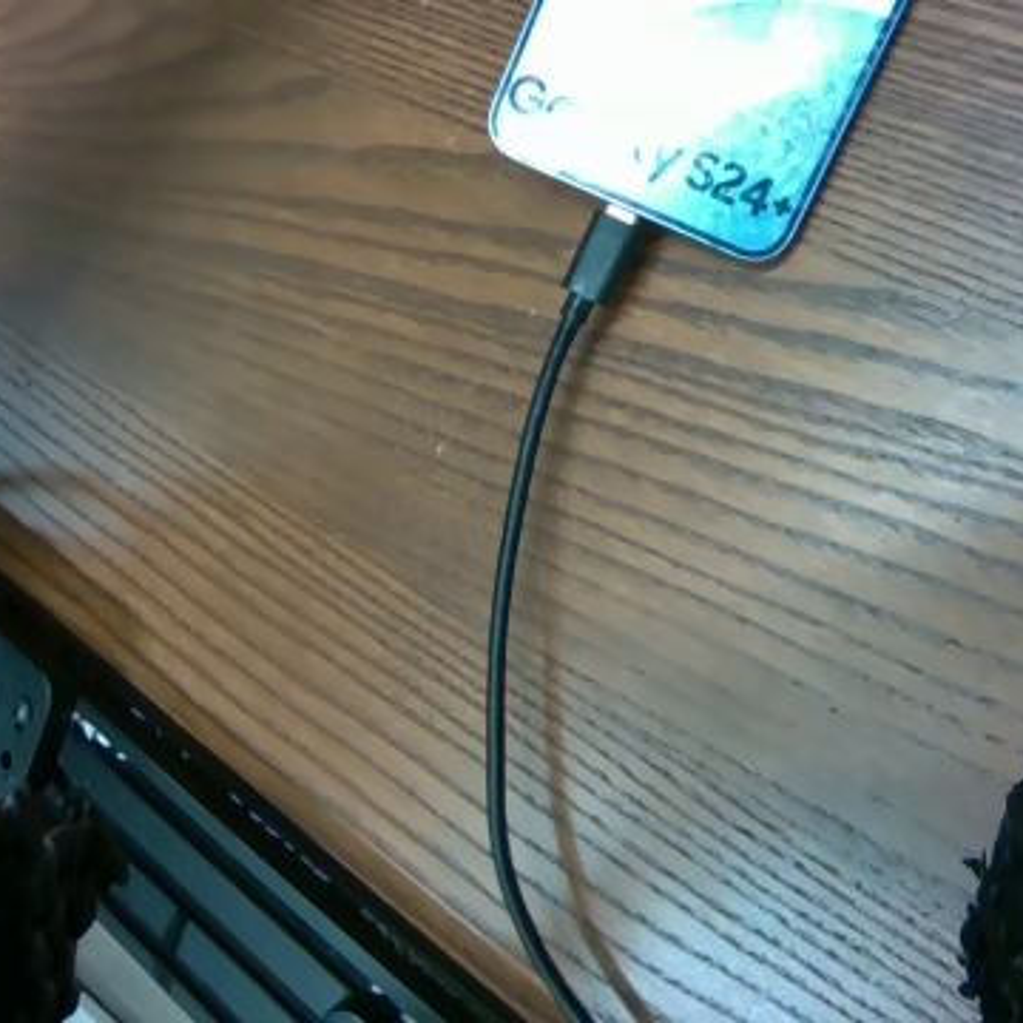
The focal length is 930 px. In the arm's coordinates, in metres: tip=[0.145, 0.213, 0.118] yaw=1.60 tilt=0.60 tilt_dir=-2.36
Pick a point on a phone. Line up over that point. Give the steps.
Phone: pixel (708, 100)
Spot straight below the gripper: (788, 661)
Error right in the picture: about -0.018 m
Error up in the picture: about 0.131 m
Picture right, in the arm's axes = (cos(yaw), sin(yaw)) = (cos(1.60), sin(1.60)) = (-0.029, 1.000)
Picture up, in the arm's axes = (-sin(yaw), cos(yaw)) = (-1.000, -0.029)
Move = error right * picture right + error up * picture up = -0.018 * (-0.029, 1.000) + 0.131 * (-1.000, -0.029) = (-0.130, -0.022) m
New position = tip + move = (0.145, 0.213) + (-0.130, -0.022) = (0.015, 0.191) m
Distance to move = sqrt((-0.130)^2 + (-0.022)^2) = 0.132 m
Lined up already (within 0.02 m)? 0.132 >= 0.02, so no
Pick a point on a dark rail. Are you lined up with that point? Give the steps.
Dark rail: pixel (72, 751)
Spot straight below the gripper: (788, 661)
Error right in the picture: about -0.219 m
Error up in the picture: about -0.044 m
Picture right, in the arm's axes = (cos(yaw), sin(yaw)) = (cos(1.60), sin(1.60)) = (-0.029, 1.000)
Picture up, in the arm's axes = (-sin(yaw), cos(yaw)) = (-1.000, -0.029)
Move = error right * picture right + error up * picture up = -0.219 * (-0.029, 1.000) + (-0.044) * (-1.000, -0.029) = (0.050, -0.218) m
New position = tip + move = (0.145, 0.213) + (0.050, -0.218) = (0.195, -0.005) m
Distance to move = sqrt(0.050^2 + (-0.218)^2) = 0.224 m
Lined up (within 0.02 m)? 0.224 >= 0.02, so no
